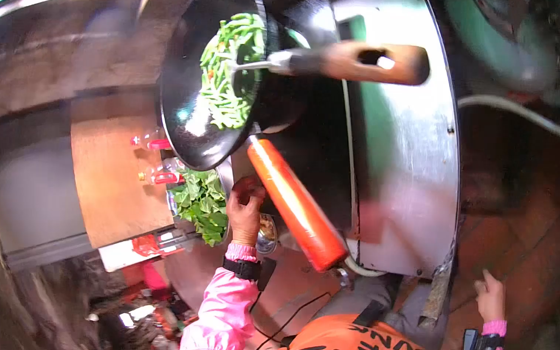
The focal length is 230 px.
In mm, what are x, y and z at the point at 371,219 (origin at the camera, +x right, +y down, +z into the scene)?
(189, 91, 438)

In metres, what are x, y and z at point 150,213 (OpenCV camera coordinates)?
(-0.587, 0.168, 0.896)

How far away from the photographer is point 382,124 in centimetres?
39.1

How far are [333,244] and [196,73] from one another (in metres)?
0.469

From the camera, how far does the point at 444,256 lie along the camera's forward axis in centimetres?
33.0

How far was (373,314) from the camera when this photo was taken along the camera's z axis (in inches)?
17.18

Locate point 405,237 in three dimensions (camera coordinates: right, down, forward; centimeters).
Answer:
(24.7, 12.1, 38.6)

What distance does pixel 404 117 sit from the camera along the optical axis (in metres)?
0.355

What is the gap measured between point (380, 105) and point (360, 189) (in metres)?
0.175

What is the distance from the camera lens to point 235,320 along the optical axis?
33.8 centimetres

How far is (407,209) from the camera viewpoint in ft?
1.235

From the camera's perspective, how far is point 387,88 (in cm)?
37.1

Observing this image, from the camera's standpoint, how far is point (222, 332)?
0.277 m

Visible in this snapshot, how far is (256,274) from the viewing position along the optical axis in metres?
0.410
